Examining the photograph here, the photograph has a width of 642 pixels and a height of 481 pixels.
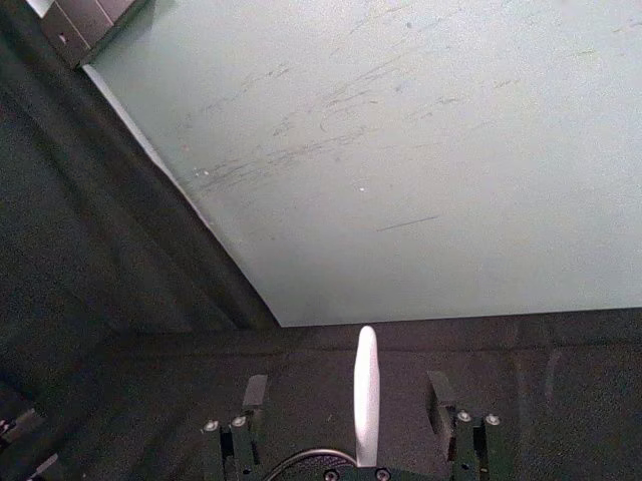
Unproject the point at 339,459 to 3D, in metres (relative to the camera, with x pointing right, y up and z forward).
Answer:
(0.011, -0.127, 0.228)

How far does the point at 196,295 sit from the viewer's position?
978 millimetres

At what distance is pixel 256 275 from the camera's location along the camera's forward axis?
1.005 metres

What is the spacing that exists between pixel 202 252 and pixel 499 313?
663 mm

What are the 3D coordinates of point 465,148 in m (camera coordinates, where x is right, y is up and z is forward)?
(0.224, 0.143, 0.606)

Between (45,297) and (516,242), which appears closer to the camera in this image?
(516,242)

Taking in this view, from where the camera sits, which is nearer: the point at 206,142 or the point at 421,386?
the point at 421,386

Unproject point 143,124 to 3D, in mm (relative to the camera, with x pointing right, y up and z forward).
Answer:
(-378, 251, 842)

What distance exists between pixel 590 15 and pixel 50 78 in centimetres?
89.5

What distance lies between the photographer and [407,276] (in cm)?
80.7

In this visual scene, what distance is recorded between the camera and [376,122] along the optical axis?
636 mm

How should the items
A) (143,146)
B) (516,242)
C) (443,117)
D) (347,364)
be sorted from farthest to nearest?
(143,146) > (516,242) > (443,117) > (347,364)

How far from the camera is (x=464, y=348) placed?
0.364 meters

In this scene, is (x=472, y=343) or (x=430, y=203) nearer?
(x=472, y=343)

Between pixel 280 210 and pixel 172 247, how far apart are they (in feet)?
0.945

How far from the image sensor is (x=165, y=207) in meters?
0.888

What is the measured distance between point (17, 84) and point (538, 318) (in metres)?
0.936

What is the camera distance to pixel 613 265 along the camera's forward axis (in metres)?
0.628

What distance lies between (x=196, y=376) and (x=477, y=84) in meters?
0.566

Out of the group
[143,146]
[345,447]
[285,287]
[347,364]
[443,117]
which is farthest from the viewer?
[285,287]

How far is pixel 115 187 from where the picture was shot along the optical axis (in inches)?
33.36

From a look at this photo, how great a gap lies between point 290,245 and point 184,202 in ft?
0.861

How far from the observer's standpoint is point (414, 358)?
38.4cm
